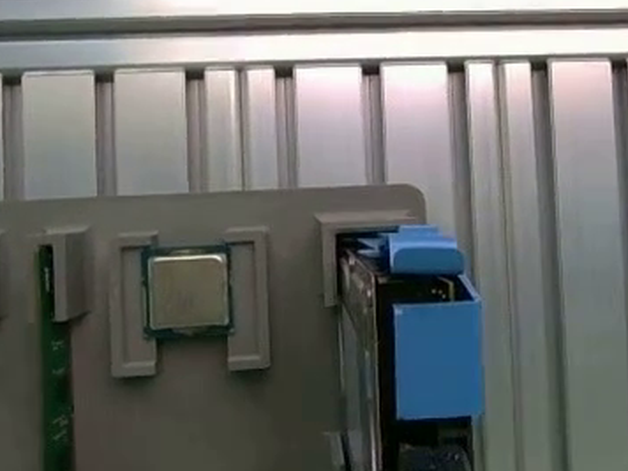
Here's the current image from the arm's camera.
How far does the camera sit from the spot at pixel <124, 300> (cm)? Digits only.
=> 29.9
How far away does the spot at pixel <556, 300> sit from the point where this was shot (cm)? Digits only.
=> 31.7
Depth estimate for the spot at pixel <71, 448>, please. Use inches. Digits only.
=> 12.0
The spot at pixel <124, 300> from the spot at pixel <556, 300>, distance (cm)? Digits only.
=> 19.1
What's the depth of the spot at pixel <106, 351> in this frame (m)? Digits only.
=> 0.308
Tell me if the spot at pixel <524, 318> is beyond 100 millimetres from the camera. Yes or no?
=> Yes
